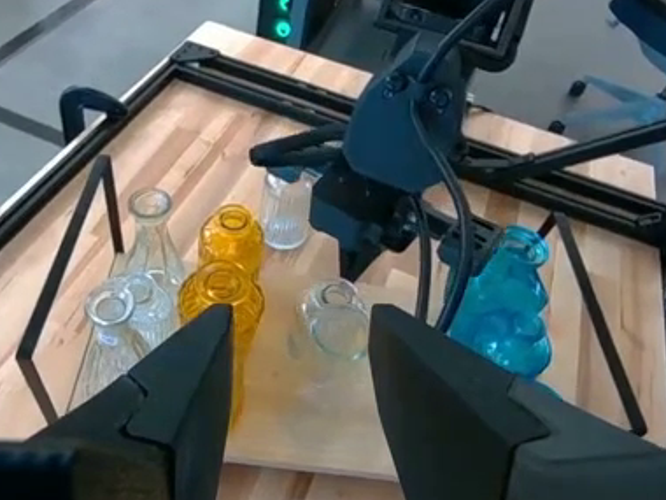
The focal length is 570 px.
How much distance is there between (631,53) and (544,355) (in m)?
3.081

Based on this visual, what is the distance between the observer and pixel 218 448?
88 millimetres

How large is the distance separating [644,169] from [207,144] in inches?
26.19

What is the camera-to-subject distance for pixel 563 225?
0.739 meters

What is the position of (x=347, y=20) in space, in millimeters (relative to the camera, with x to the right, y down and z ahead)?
(60, -1020, 2511)

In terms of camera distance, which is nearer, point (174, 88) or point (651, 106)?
point (174, 88)

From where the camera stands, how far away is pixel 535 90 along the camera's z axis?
2.687m

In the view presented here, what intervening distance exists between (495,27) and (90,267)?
480 millimetres

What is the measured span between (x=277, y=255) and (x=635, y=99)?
99.80 inches

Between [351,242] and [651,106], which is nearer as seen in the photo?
[351,242]

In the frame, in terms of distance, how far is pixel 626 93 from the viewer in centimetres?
270.3

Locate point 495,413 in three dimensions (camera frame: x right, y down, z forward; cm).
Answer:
(1.8, 1.9, 6.9)

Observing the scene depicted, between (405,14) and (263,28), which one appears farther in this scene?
(263,28)

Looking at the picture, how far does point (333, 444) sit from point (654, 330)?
0.443 m

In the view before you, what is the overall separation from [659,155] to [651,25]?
1.676 ft

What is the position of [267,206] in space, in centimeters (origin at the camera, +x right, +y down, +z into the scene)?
(-7.8, -5.1, 65.5)

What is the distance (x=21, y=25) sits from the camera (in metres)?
2.329

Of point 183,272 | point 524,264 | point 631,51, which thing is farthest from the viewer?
point 631,51

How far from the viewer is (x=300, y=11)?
1.945 meters

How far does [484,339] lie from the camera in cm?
50.7

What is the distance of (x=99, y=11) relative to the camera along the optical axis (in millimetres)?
2523

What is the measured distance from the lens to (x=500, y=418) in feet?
0.223

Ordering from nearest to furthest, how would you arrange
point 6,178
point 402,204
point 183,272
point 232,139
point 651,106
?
point 402,204
point 183,272
point 232,139
point 6,178
point 651,106
